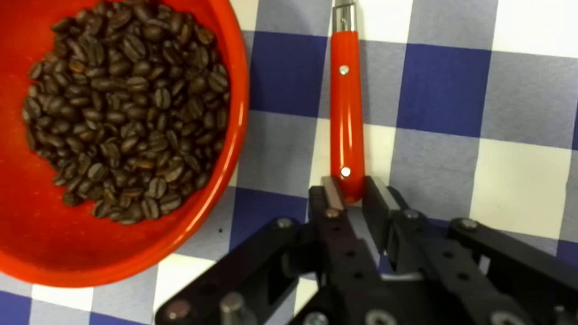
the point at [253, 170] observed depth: 18 cm.
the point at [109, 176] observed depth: 18 cm.
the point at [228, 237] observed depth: 18 cm.
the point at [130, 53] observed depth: 17 cm.
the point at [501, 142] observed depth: 16 cm.
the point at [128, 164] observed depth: 18 cm.
